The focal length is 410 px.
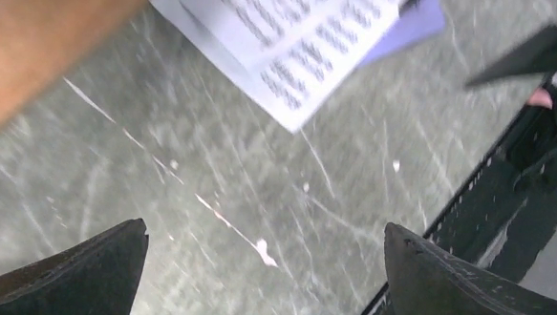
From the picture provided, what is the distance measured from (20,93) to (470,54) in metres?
0.501

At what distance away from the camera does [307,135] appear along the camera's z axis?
45.8 cm

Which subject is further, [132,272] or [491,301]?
[132,272]

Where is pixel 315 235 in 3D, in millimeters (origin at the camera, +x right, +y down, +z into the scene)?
(40, 84, 441)

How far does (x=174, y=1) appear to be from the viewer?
0.454 m

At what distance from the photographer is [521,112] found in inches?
19.80

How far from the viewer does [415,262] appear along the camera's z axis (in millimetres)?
112

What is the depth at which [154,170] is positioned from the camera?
43.1 centimetres

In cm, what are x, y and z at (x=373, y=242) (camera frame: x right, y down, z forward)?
(10.4, 9.4, 44.8)

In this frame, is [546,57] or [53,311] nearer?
[53,311]

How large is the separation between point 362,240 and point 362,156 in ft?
0.306

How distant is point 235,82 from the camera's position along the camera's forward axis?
0.457 m

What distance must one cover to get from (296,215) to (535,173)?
286 millimetres

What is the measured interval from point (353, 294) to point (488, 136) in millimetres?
245

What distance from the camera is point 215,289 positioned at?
0.419 m

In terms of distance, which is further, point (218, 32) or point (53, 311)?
point (218, 32)

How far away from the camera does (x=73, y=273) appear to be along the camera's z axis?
0.096m

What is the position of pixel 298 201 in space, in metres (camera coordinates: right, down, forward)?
(0.022, 0.048, 0.445)

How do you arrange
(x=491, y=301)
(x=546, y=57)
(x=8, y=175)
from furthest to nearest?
(x=8, y=175) > (x=546, y=57) > (x=491, y=301)

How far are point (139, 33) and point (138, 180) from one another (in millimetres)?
160

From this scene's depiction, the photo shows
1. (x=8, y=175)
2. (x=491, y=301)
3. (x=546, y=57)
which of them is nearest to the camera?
(x=491, y=301)

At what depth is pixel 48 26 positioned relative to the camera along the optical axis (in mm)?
430

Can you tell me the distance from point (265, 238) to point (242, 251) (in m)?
0.028
